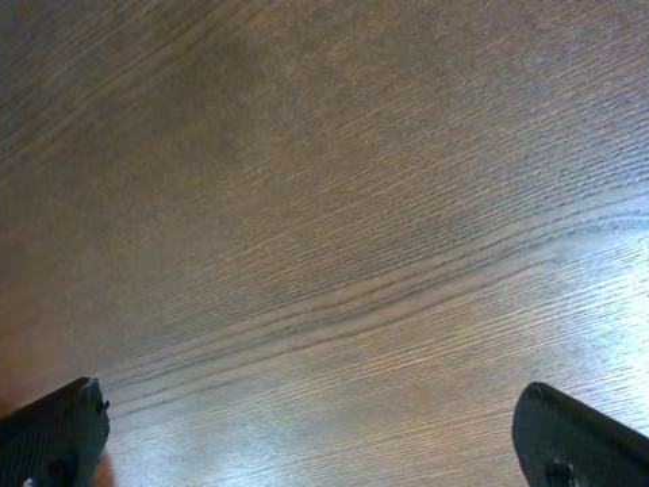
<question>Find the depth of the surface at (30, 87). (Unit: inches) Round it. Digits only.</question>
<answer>10</answer>
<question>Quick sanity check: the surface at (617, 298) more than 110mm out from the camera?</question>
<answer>yep</answer>
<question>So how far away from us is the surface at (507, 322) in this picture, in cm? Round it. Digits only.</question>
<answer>23</answer>
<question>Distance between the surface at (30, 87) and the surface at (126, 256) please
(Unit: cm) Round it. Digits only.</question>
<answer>11</answer>
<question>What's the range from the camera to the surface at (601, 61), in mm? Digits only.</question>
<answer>189</answer>
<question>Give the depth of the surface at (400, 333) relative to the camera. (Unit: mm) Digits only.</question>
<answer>244</answer>
